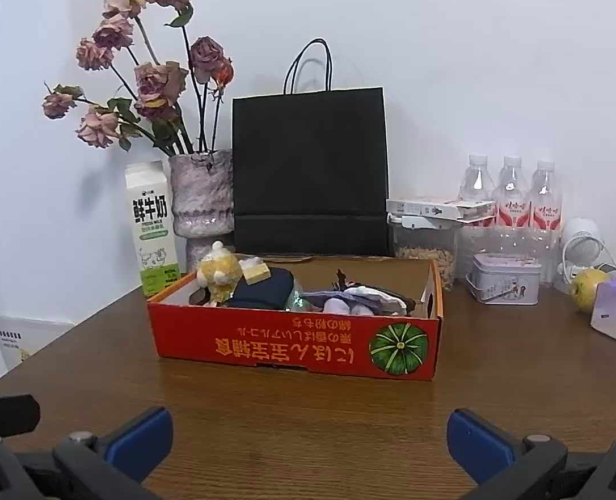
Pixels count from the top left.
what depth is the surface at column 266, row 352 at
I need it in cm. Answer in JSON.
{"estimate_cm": 43.3}
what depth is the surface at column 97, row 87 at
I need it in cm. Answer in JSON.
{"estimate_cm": 82.2}
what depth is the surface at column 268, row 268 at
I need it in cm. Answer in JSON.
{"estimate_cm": 51.9}
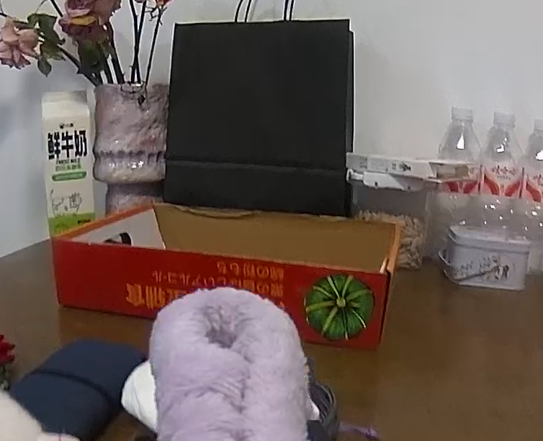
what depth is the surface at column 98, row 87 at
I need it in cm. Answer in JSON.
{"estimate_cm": 73.9}
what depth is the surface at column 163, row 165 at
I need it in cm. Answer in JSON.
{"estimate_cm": 75.2}
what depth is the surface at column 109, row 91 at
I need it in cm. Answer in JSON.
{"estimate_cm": 72.8}
